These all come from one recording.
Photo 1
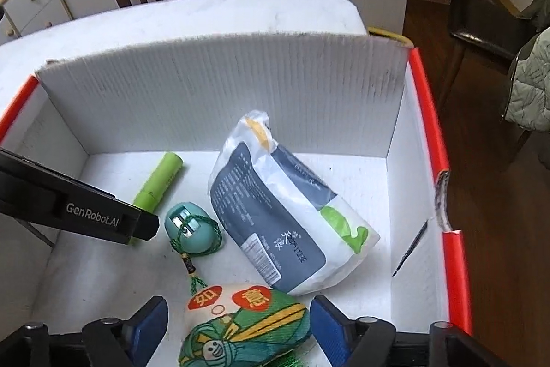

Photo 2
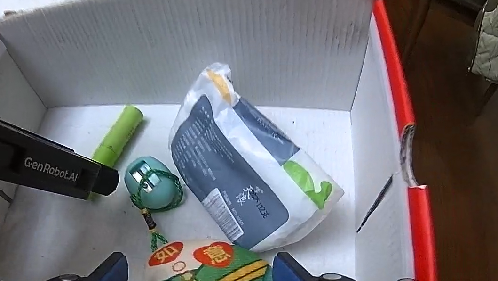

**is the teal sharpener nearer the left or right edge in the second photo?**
Left.

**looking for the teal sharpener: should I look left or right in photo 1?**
Left.

